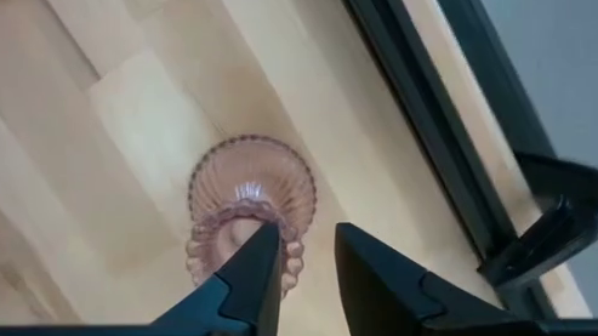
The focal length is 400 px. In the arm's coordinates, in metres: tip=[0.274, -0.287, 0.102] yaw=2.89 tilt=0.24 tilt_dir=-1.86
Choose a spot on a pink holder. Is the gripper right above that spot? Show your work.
Pink holder: pixel (252, 192)
Spot straight below the gripper: (297, 187)
Offset right in the image ≈ -0.024 m
Offset up in the image ≈ -0.002 m
Image right, in the arm's axes = (cos(yaw), sin(yaw)) = (cos(2.89), sin(2.89)) = (-0.969, 0.249)
Image up, in the arm's axes = (-sin(yaw), cos(yaw)) = (-0.249, -0.969)
Move = offset right × image right + offset up × image up = -0.024 × (-0.969, 0.249) + (-0.002) × (-0.249, -0.969) = (0.024, -0.004) m
Goal = tip + move = (0.274, -0.287) + (0.024, -0.004) = (0.298, -0.291) m
Distance to move = √(0.024² + (-0.004)²) = 0.024 m
Lined up (within 0.02 m)? 0.024 ≥ 0.02, so no
